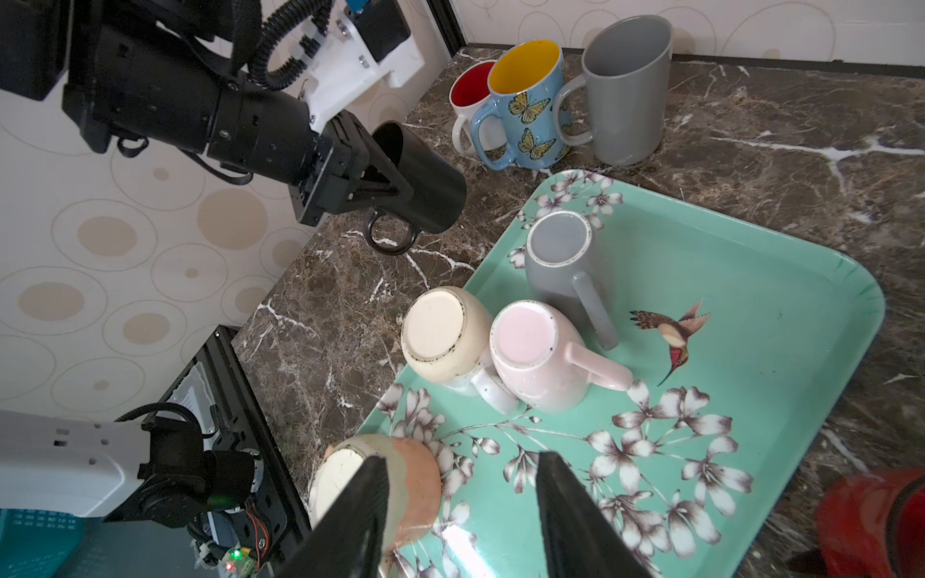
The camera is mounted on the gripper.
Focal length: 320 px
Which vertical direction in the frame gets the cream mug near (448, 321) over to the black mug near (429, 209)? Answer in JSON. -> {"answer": "up"}
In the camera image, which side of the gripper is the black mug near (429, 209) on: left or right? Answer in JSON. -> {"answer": "left"}
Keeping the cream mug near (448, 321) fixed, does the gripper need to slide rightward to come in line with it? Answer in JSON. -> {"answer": false}
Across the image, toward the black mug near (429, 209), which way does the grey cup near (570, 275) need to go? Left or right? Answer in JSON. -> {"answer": "left"}
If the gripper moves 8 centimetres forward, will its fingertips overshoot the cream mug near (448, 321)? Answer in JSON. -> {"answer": false}
